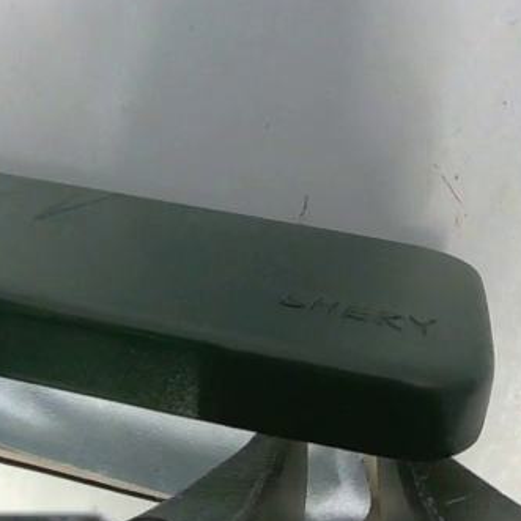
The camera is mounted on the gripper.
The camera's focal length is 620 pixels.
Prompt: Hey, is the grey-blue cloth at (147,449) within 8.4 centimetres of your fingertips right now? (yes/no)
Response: Yes

